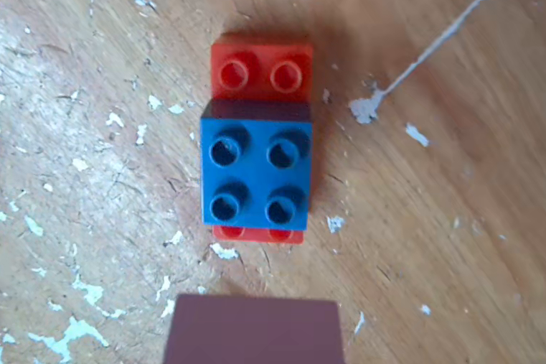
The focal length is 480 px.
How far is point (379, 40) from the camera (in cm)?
16.4
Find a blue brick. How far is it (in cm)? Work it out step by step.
Location: (255, 137)
Edges: (252, 227), (258, 102)
Apparent size = √((258 − 252)² + (227 − 102)²) = 125 px
Actual size ≈ 3.5 cm
Depth = focal length × actual size ÷ apparent size = 480 × 3.5 ÷ 125 = 13.4 cm
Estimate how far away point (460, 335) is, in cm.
19.4
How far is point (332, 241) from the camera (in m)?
0.187
